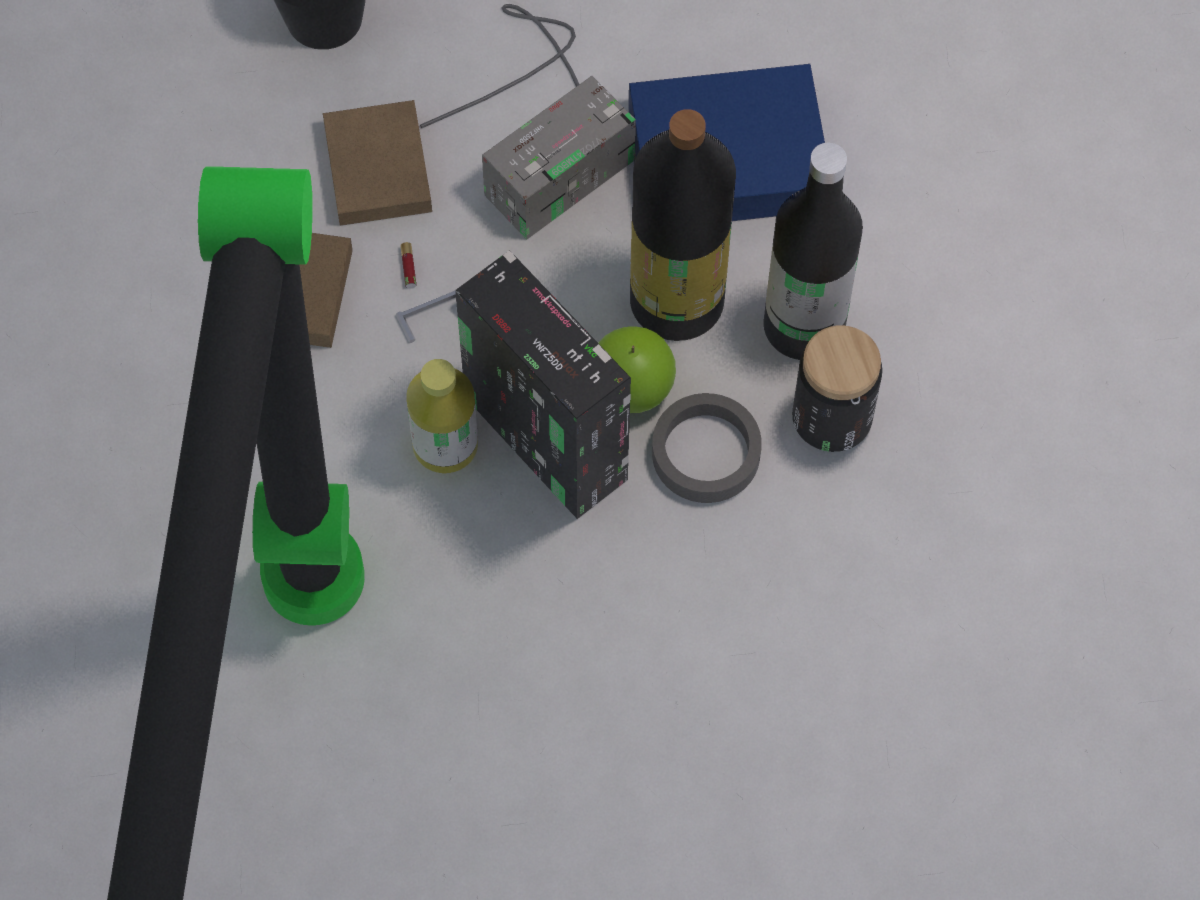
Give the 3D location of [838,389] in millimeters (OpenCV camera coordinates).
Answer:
(207, -53, 2531)

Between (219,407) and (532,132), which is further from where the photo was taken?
(532,132)

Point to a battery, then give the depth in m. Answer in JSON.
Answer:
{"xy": [408, 265], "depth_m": 2.706}

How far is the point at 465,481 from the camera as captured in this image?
2.626 metres

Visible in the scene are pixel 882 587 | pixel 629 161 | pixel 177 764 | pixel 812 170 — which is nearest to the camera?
pixel 177 764

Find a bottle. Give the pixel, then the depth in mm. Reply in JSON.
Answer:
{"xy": [442, 417], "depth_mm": 2534}

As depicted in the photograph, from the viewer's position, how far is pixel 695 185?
2456mm

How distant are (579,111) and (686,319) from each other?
224 mm

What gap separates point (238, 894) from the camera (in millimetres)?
2466

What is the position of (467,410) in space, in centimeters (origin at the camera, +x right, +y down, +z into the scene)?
(-11.6, -3.4, 254.4)

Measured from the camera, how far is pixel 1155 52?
9.245ft

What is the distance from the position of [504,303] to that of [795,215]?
0.261 metres

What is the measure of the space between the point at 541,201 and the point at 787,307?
25.9cm

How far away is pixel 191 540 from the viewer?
205.8 centimetres

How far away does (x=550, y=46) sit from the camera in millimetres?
2818

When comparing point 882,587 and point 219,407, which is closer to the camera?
point 219,407

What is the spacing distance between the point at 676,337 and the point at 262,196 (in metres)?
0.678

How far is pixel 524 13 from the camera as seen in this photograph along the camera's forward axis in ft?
9.287

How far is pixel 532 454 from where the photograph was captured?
8.516 feet
